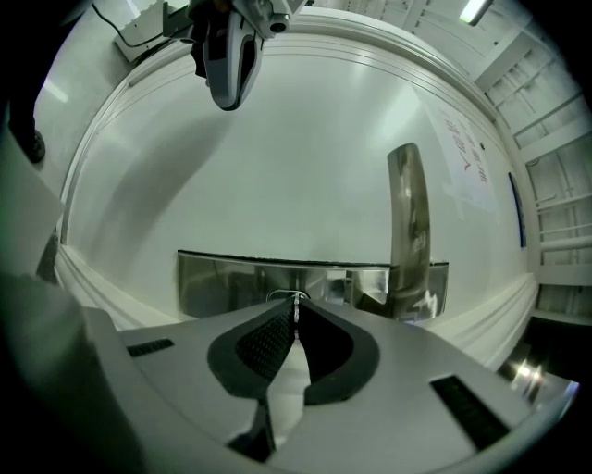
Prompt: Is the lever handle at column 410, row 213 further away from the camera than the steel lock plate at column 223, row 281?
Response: No

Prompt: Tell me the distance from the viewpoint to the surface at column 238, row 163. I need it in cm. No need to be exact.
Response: 15 centimetres

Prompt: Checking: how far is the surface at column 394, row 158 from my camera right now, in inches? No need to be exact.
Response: 3 inches

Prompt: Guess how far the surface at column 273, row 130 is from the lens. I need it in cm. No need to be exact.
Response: 15 centimetres

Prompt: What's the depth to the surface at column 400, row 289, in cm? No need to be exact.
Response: 7 centimetres

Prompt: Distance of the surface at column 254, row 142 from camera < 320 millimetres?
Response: Yes

